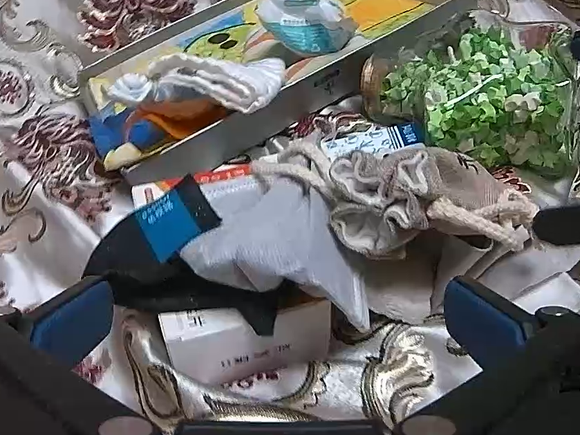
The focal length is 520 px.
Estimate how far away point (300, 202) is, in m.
0.21
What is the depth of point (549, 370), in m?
0.07
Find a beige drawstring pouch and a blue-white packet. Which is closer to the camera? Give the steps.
Beige drawstring pouch: at (397, 199), depth: about 19.2 cm
Blue-white packet: at (307, 23), depth: about 42.2 cm
Depths: 19.2 < 42.2
Closer: beige drawstring pouch
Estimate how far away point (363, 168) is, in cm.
19.8
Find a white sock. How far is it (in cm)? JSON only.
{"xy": [204, 88], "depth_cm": 35.1}
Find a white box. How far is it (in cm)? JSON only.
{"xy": [245, 341], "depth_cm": 21.5}
